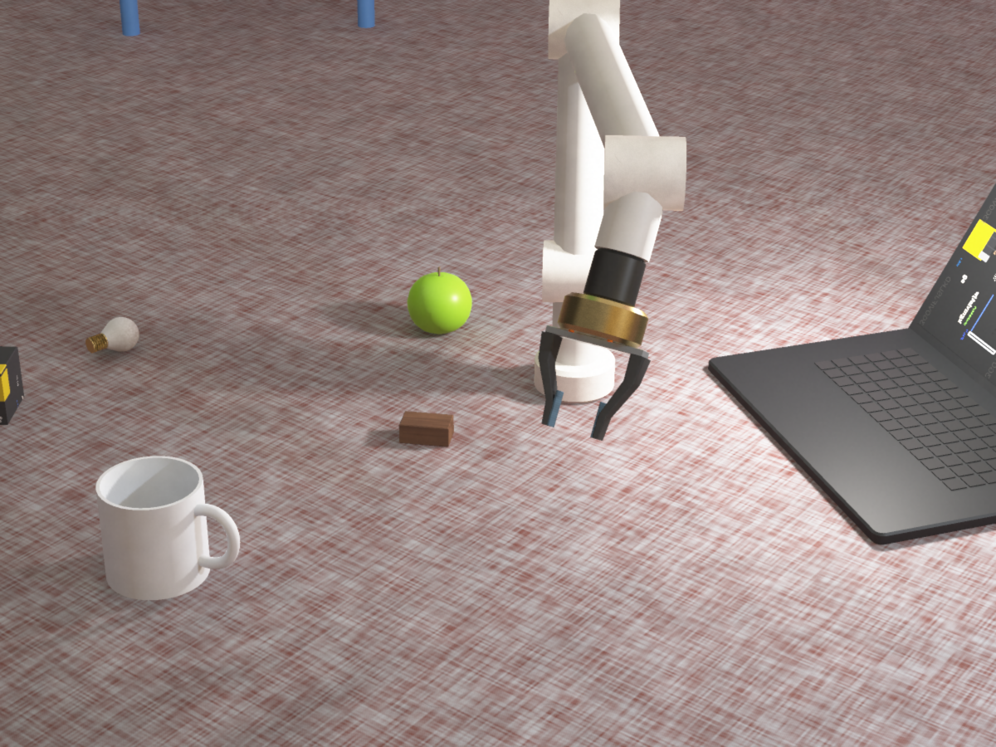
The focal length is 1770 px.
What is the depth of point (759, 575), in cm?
148.5
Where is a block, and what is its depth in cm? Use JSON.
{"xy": [426, 428], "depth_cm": 166.9}
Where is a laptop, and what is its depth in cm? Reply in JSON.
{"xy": [894, 405], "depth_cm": 172.5}
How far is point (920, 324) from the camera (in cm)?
186.8
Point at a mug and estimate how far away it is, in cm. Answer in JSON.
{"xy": [160, 534], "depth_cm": 142.2}
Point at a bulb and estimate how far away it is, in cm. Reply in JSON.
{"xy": [114, 336], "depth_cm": 182.7}
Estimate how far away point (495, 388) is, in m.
1.781
